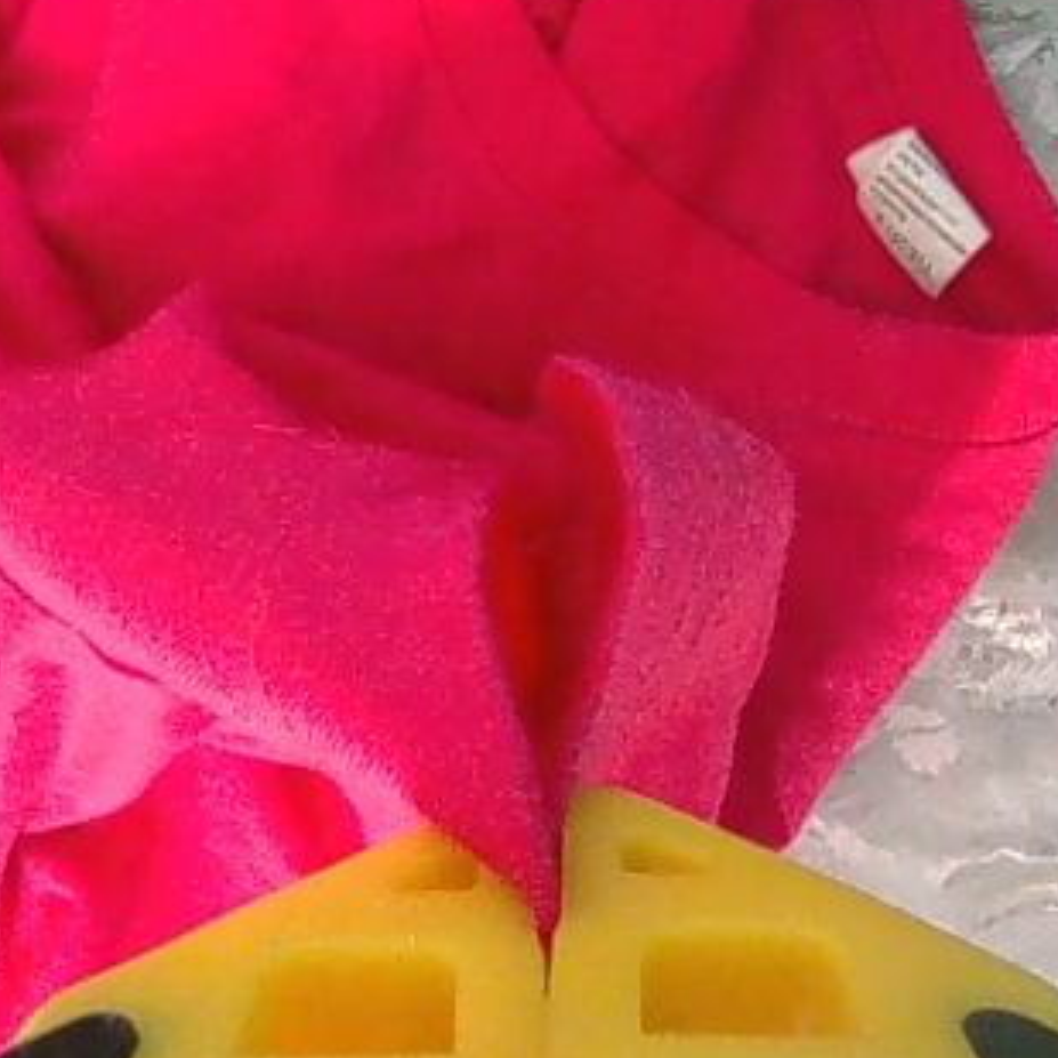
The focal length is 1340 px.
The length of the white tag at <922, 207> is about 2.8 centimeters.
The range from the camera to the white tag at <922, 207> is 23.9 centimeters.
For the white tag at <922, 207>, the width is 1.6 centimeters.
